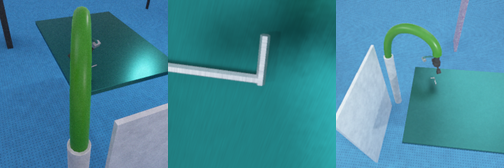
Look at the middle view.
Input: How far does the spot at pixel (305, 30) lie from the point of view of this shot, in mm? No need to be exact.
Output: 197 mm
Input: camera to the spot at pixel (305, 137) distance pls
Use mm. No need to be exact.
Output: 226 mm
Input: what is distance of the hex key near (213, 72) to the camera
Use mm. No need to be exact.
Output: 209 mm
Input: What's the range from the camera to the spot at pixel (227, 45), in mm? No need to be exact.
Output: 206 mm
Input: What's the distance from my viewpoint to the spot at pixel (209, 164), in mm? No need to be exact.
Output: 244 mm
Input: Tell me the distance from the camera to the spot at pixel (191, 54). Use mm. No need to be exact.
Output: 212 mm
